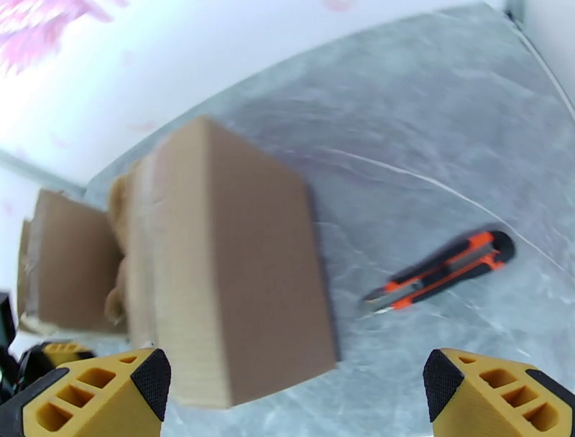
Input: Relative to my gripper, is the orange-and-black plastic utility knife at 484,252 on the left or the right?
Output: right
Input: Is the brown plush toy on the left or right of the gripper as seen in the photo?
Output: left
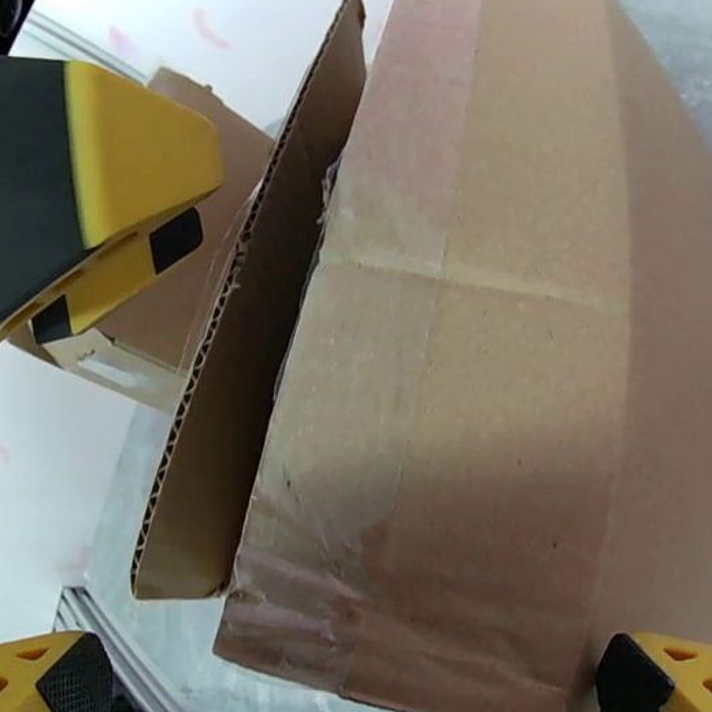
Input: Relative to my gripper, is the box at 510,475 on the left or the right?
Output: right
